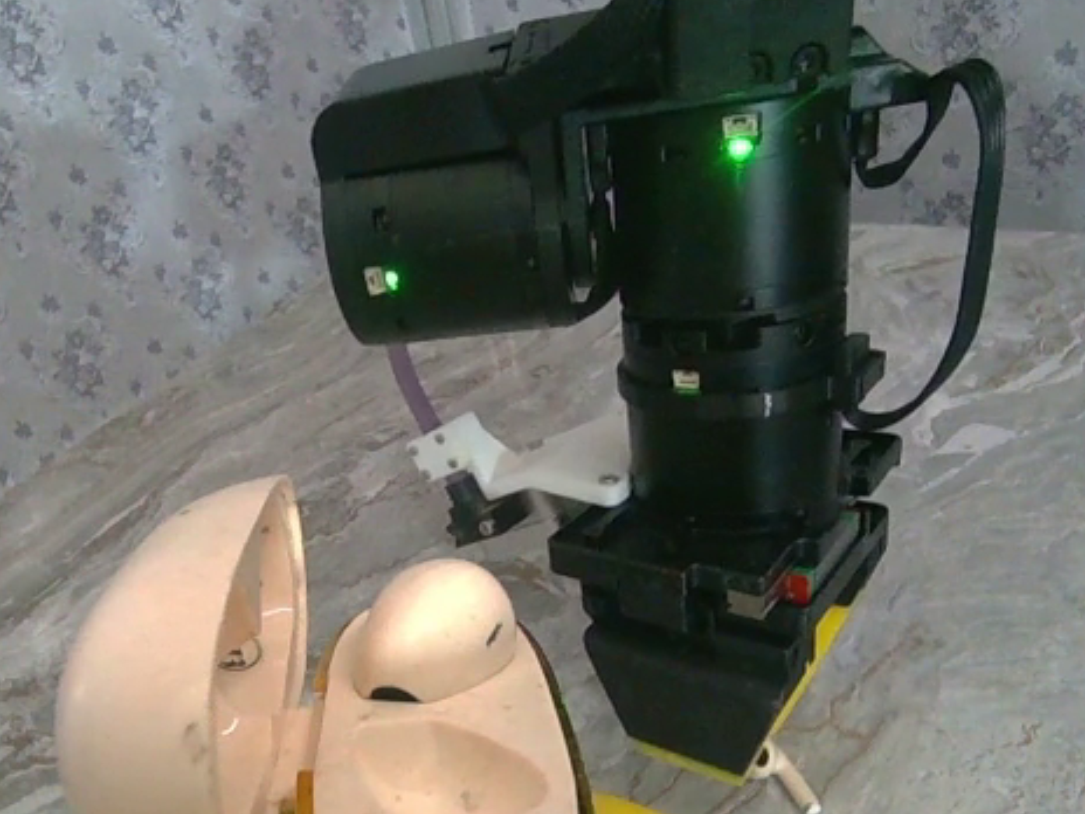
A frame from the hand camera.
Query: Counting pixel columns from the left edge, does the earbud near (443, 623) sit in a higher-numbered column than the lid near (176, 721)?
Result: yes
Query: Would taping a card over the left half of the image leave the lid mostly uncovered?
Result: no
